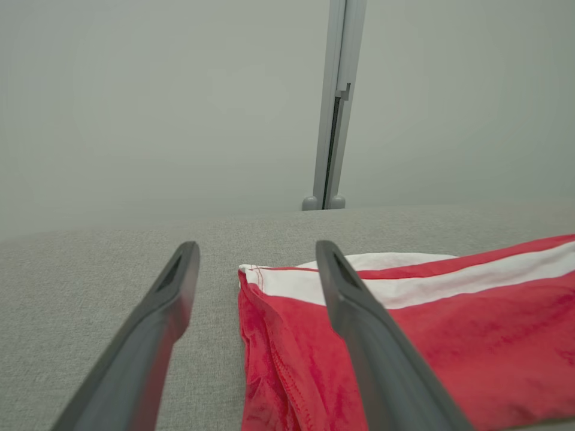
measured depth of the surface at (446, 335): 19.8cm
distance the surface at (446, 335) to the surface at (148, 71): 66.3cm
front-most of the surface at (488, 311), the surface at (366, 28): the surface at (488, 311)
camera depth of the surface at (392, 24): 62.4cm
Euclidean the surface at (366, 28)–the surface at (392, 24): 5.4cm
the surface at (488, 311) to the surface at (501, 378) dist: 4.7cm
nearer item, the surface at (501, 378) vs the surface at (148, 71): the surface at (501, 378)
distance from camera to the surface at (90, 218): 69.5cm
